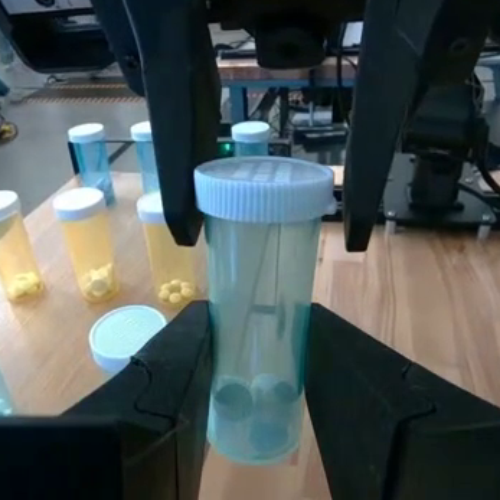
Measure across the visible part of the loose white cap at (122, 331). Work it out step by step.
Physical span ≈ 2.6 cm
Endpoints: (94, 360), (148, 306)
Span in pixels = √((148 − 94)² + (360 − 306)²) = 76 px
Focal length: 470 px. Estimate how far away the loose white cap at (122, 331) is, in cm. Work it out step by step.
Depth = focal length × physical span / span in pixels = 470 × 2.6 / 76 = 16.1 cm
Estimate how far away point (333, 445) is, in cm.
8.3
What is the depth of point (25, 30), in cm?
14.0
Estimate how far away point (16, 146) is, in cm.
346.3
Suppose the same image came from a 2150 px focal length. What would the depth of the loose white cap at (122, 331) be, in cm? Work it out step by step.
Depth = focal length × physical span / span in pixels = 2150 × 2.6 / 76 = 73.6 cm
